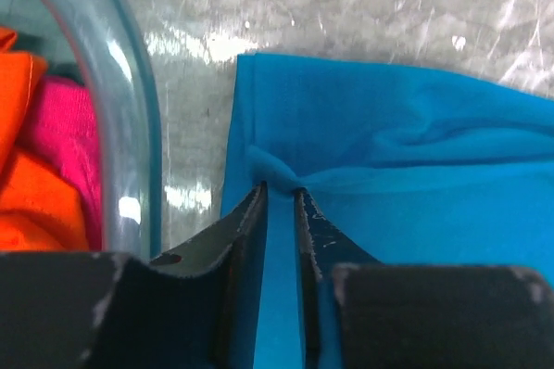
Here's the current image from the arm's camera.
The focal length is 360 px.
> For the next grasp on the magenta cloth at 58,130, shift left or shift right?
left
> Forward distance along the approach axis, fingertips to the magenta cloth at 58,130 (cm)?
1.3cm
